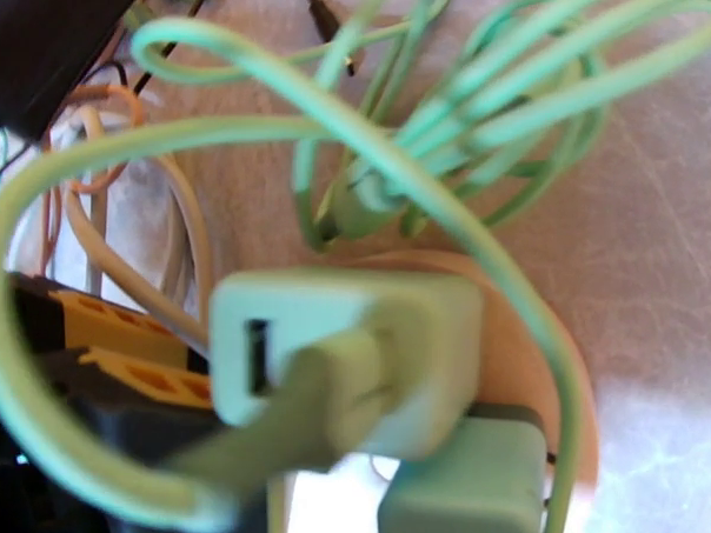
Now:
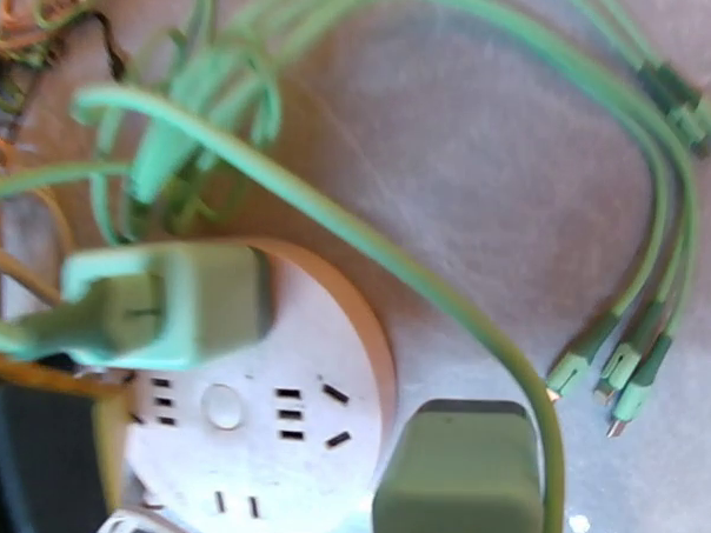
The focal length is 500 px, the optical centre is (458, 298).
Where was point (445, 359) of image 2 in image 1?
[709, 434]
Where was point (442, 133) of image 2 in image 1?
out of view
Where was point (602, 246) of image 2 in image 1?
out of view
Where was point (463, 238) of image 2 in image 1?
out of view
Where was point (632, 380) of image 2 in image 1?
out of view
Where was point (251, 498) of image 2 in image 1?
out of view
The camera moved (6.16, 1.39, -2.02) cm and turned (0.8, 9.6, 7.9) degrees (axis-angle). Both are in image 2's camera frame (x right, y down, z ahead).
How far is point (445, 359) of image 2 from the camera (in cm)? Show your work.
Same point in image 1: (709, 434)
Lens distortion: too large to triangulate
Depth by eye: about 16.1 cm
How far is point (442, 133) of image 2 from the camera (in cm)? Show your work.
Same point in image 1: out of view, so can't triangulate
Depth by eye: about 15.3 cm
